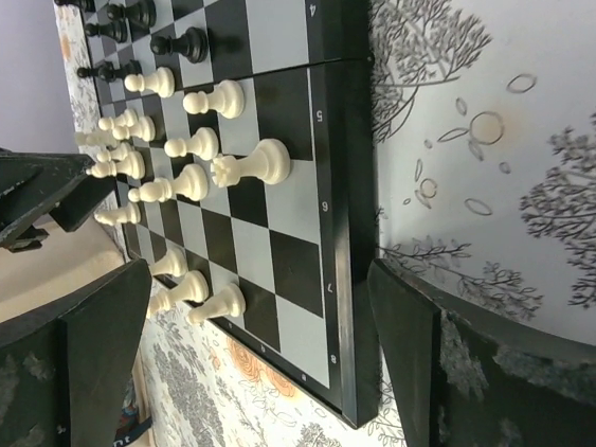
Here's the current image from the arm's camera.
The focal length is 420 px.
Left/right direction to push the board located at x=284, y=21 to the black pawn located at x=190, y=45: left.
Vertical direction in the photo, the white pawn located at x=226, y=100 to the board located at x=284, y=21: up.
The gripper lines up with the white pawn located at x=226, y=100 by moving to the left.
